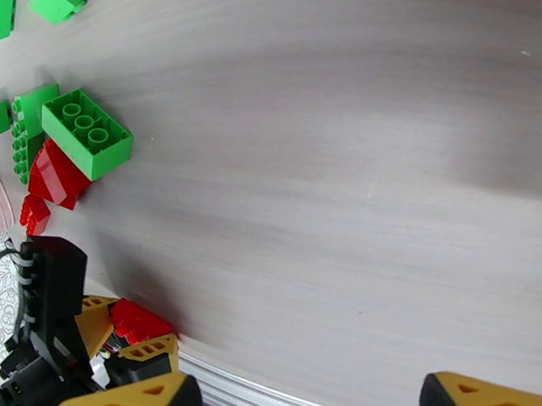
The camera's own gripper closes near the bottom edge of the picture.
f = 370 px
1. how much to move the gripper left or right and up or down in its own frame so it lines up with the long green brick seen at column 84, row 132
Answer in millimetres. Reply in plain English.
The alignment correction needed for the long green brick seen at column 84, row 132 in gripper coordinates is 139 mm left and 44 mm up.
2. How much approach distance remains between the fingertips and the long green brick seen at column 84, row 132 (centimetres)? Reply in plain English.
In the pointing direction, the distance still to close between the jaws and the long green brick seen at column 84, row 132 is 12.4 cm.
